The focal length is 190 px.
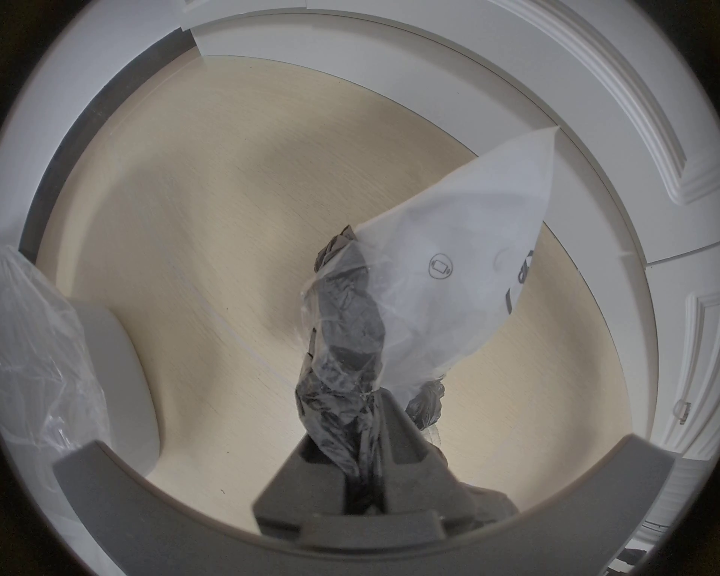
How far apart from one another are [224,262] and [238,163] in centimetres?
9.2

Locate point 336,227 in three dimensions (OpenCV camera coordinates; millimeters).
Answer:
(-16, -43, 133)

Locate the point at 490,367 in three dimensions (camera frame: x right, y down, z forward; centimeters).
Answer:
(10.2, 6.2, 12.7)

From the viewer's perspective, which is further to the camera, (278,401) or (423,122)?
(423,122)

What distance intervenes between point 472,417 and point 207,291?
22.3 cm

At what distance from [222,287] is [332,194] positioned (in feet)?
0.347

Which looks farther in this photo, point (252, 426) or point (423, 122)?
point (423, 122)

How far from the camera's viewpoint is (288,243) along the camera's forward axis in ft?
0.422

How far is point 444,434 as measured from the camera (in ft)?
0.387

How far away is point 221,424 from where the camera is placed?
108mm

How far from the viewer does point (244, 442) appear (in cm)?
10.7

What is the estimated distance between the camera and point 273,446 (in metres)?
0.108

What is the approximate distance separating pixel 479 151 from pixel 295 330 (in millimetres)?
228

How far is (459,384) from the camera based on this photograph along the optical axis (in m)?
0.124

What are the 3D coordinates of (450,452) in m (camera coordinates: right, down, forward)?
(0.072, 0.130, 0.116)

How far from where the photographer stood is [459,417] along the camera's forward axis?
12.0cm

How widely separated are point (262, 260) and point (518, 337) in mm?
211

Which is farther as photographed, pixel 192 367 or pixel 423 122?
pixel 423 122

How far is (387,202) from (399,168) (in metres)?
0.037

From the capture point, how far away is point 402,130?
151 millimetres

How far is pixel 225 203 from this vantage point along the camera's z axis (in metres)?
0.129
